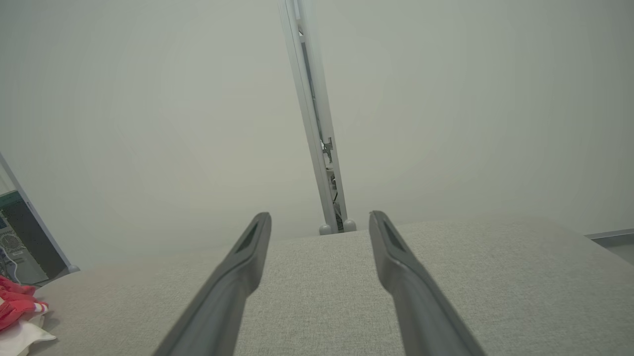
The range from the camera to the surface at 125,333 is 11.9 inches.
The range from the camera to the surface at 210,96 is 25.0 inches.
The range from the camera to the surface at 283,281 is 13.5 inches.
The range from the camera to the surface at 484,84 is 22.8 inches.
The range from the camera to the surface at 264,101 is 24.9 inches.
